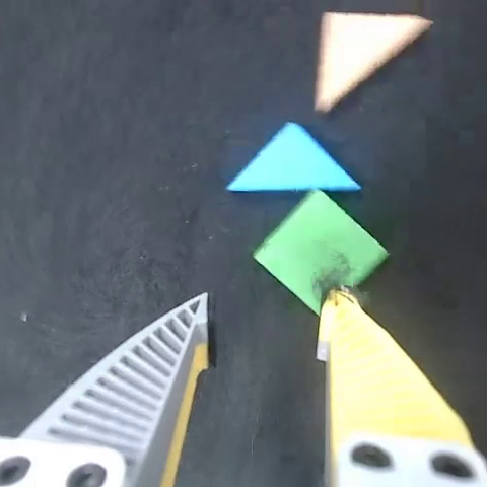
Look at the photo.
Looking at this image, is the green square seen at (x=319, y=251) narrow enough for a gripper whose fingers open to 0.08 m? Yep.
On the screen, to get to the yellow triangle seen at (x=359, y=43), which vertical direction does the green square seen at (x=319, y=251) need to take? up
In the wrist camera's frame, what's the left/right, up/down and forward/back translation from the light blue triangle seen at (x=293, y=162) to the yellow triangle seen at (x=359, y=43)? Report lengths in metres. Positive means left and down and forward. -0.024, -0.043, -0.001
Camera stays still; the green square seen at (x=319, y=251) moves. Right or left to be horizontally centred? left
